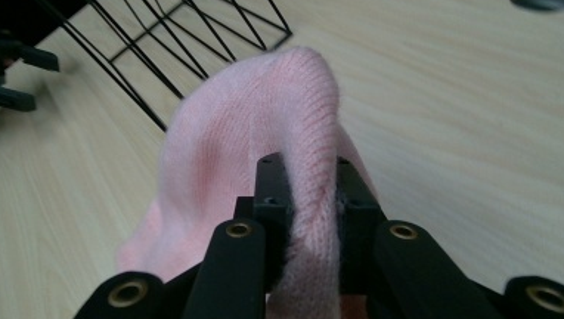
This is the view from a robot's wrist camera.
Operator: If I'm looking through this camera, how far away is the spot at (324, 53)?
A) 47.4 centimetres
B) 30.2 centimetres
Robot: B)
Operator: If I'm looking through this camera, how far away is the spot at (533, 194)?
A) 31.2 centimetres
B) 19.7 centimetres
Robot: B)
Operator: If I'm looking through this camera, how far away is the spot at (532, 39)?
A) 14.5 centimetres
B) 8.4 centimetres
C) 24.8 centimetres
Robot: C)
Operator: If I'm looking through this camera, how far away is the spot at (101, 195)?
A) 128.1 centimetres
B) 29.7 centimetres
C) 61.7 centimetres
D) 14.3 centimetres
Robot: B)
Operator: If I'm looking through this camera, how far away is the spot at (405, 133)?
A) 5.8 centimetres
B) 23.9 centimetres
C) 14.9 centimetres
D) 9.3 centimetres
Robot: B)
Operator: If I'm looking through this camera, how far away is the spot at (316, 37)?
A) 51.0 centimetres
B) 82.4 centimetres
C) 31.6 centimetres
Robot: C)
